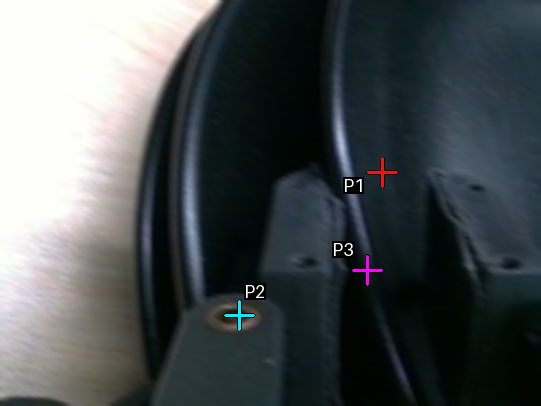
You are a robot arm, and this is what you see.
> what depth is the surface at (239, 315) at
2.9 inches.
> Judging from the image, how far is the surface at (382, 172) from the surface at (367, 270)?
Straight line: 1.3 inches.
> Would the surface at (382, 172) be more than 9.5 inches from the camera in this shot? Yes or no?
No.
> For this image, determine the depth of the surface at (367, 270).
Close to 3.6 inches.
